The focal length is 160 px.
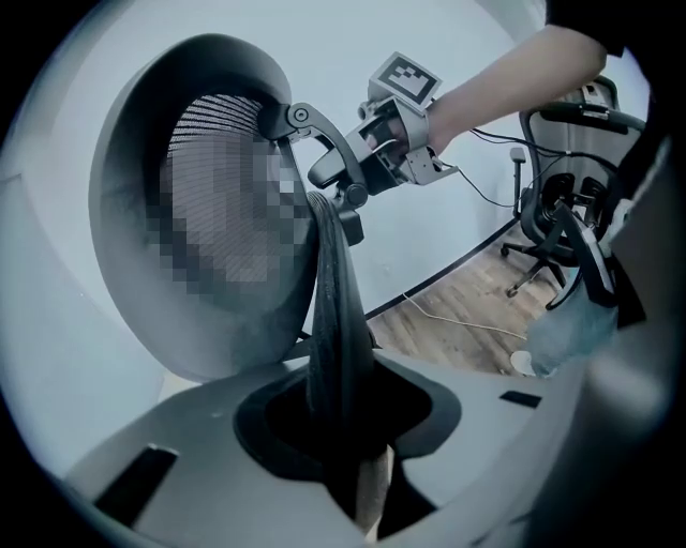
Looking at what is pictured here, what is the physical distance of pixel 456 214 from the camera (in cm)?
80.7

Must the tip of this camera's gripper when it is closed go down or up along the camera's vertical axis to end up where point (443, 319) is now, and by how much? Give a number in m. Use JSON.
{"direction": "down", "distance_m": 0.232}

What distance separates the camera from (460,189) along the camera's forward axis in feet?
2.39

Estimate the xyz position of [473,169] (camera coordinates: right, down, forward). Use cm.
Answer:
(73.1, -57.7, 66.6)

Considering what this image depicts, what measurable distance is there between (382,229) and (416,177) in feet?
1.96

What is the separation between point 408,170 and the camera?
0.18 metres

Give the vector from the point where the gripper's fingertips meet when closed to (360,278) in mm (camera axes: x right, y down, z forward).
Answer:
(93, -16, 789)

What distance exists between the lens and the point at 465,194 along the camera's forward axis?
2.445 ft

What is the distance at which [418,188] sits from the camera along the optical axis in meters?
0.69

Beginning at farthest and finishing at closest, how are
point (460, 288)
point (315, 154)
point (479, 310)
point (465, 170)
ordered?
point (460, 288) → point (479, 310) → point (465, 170) → point (315, 154)

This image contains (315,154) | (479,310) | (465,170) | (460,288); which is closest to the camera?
(315,154)

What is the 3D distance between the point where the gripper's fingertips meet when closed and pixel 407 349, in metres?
0.91

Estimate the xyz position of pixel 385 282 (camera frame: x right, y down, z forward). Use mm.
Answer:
(257, 59, 952)

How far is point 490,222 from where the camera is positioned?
2.925ft

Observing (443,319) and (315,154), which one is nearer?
(315,154)

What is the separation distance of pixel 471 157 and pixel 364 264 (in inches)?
33.47

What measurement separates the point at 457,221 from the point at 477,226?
23.1cm

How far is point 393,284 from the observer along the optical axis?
97.7cm

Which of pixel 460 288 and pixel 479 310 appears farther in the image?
pixel 460 288

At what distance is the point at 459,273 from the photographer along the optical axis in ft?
3.27

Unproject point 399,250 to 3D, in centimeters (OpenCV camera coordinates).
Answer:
(31.0, -11.7, 85.5)

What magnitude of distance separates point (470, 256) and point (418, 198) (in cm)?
67.8

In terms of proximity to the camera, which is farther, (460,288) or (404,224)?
(460,288)

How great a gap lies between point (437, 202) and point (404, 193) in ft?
0.72

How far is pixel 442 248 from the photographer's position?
0.92 meters

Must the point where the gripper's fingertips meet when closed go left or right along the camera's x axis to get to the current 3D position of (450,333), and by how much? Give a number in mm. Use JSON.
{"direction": "right", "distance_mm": 604}

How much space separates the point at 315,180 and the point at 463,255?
47.44 inches
